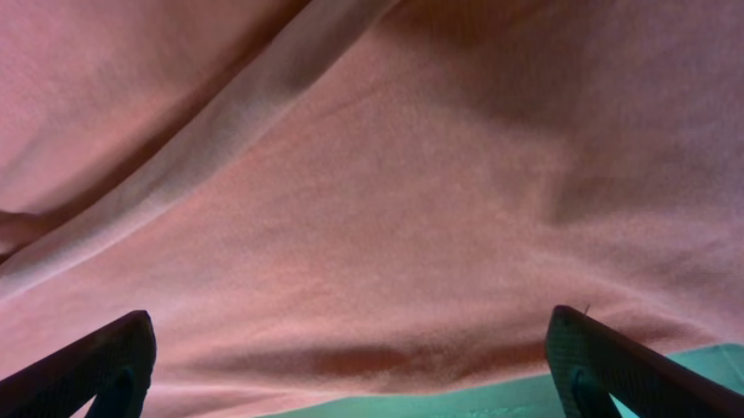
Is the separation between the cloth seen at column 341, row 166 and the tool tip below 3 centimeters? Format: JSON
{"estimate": false}
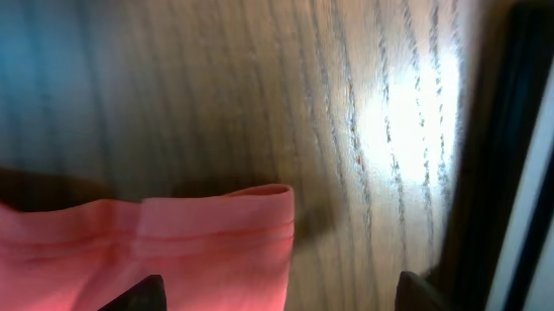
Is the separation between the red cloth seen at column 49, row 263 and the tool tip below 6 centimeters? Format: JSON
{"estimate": false}
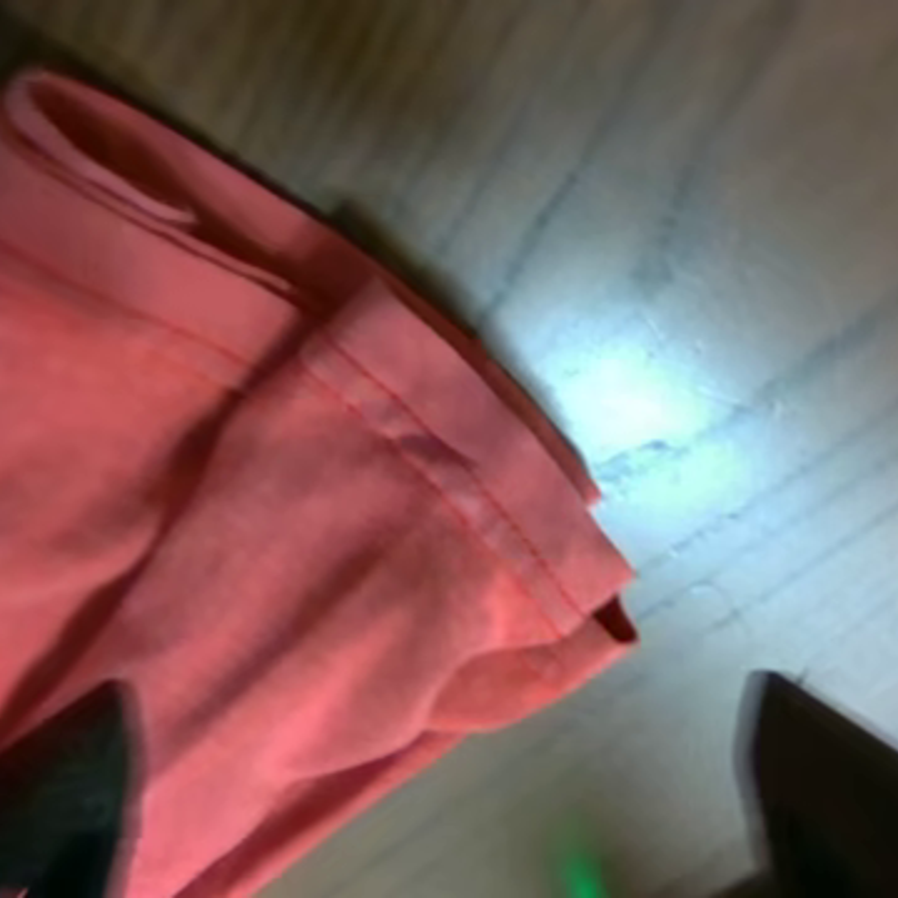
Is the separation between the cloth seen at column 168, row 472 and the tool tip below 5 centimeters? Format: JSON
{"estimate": false}
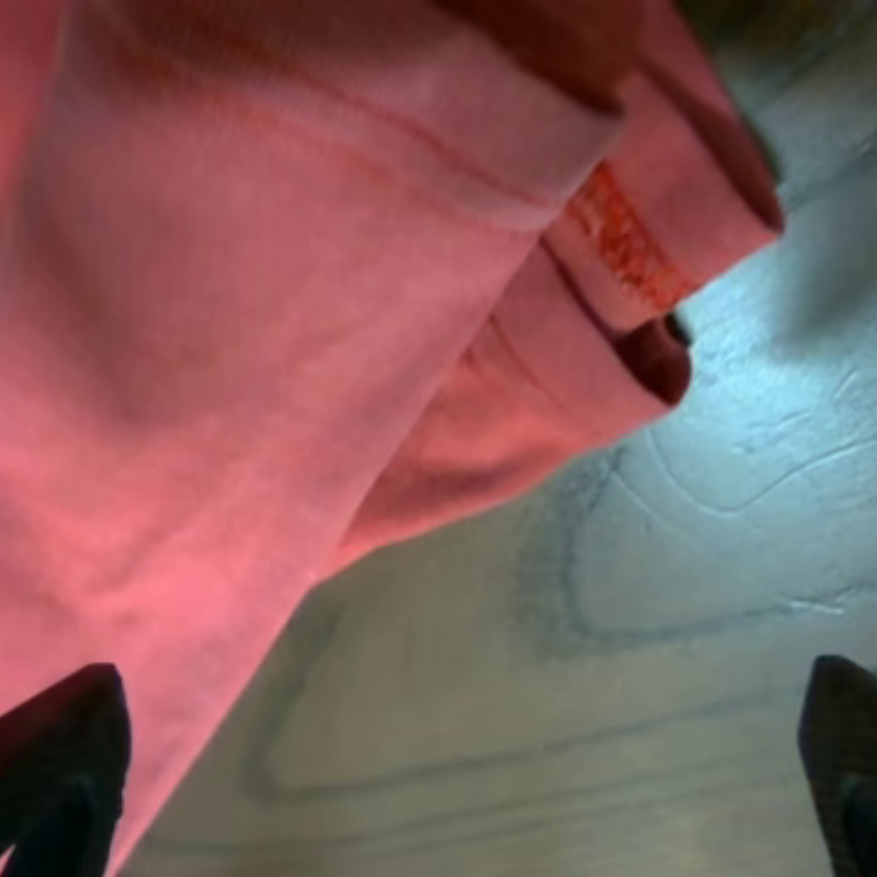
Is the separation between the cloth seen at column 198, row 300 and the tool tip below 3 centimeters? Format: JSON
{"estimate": false}
